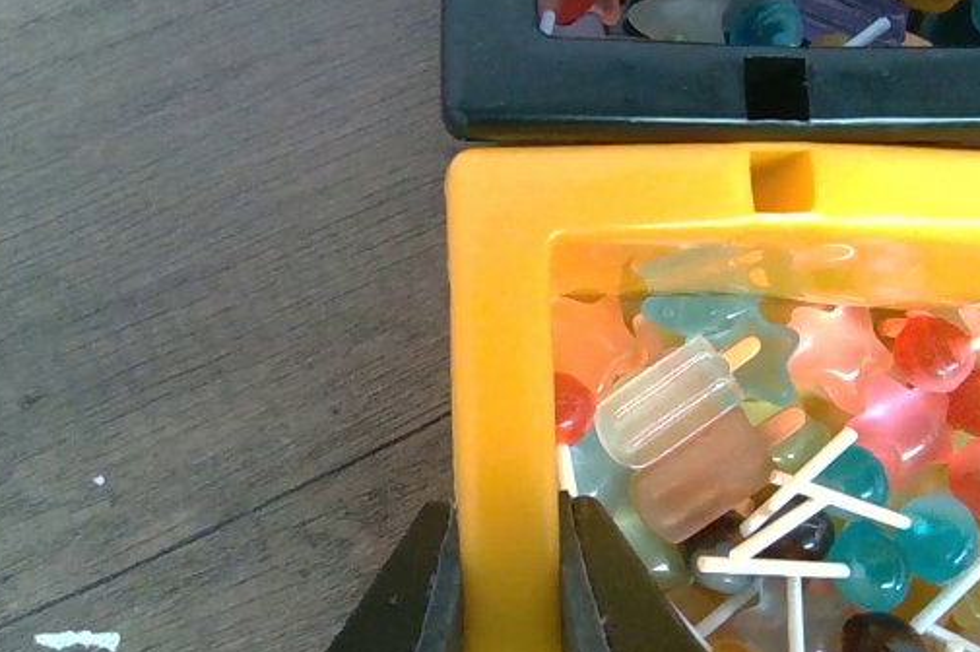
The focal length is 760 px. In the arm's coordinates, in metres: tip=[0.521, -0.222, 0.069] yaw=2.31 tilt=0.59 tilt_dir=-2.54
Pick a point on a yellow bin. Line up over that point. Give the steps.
Yellow bin: pixel (864, 226)
Where the gripper would land: (513, 543)
Offset right in the picture ~ 0.041 m
Offset up in the picture ~ 0.038 m
Picture right, in the arm's axes = (cos(yaw), sin(yaw)) = (cos(2.31), sin(2.31)) = (-0.674, 0.739)
Picture up, in the arm's axes = (-sin(yaw), cos(yaw)) = (-0.739, -0.674)
Move = offset right * picture right + offset up * picture up = 0.041 * (-0.674, 0.739) + 0.038 * (-0.739, -0.674) = (-0.056, 0.005) m
New position = tip + move = (0.521, -0.222) + (-0.056, 0.005) = (0.465, -0.217) m
Length of the move = sqrt((-0.056)**2 + 0.005**2) = 0.056 m
Lined up before moving (within 0.02 m)? 0.056 >= 0.02, so no
